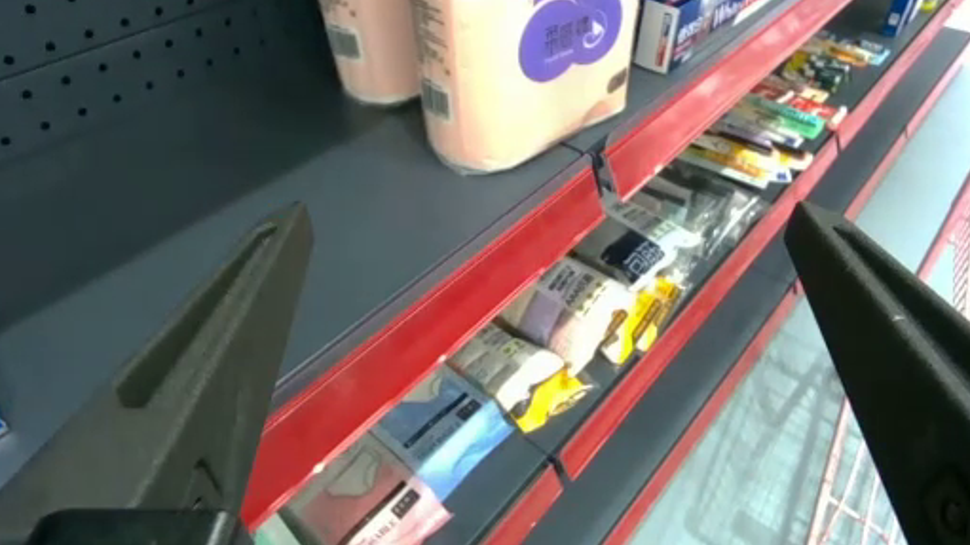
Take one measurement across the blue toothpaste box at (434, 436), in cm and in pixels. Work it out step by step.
Actual size ≈ 11.2 cm
Edges: (408, 463), (479, 392)
Size in pixels = sqrt((479 - 408)^2 + (463 - 392)^2) = 100 px
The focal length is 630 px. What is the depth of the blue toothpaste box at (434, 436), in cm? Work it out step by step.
Depth = focal length * actual size / size in pixels = 630 * 11.2 / 100 = 70.6 cm
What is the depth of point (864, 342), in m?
0.110
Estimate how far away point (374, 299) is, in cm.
32.9
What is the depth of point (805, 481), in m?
1.242
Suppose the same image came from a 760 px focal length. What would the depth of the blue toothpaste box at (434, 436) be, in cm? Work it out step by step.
Depth = focal length * actual size / size in pixels = 760 * 11.2 / 100 = 85.1 cm
